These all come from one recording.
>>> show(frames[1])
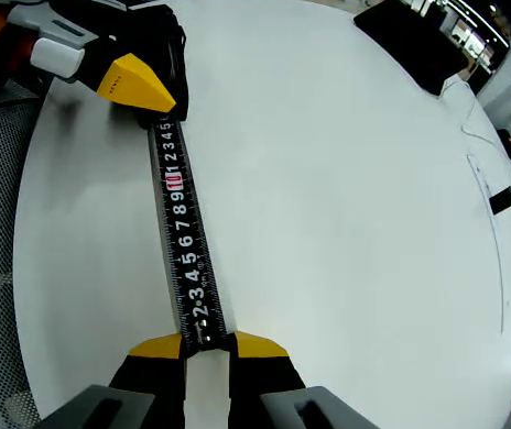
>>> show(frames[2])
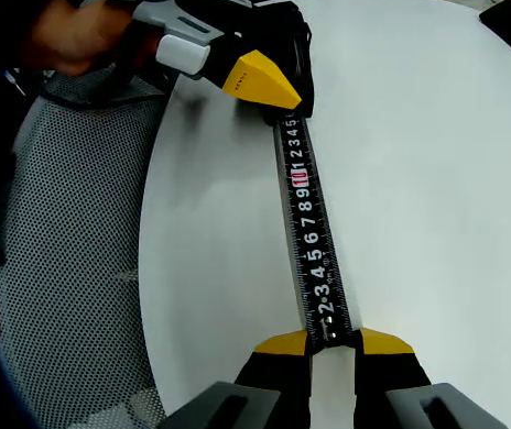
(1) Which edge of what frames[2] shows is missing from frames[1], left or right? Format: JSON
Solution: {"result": "left"}
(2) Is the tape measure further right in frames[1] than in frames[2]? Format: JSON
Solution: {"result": "no"}
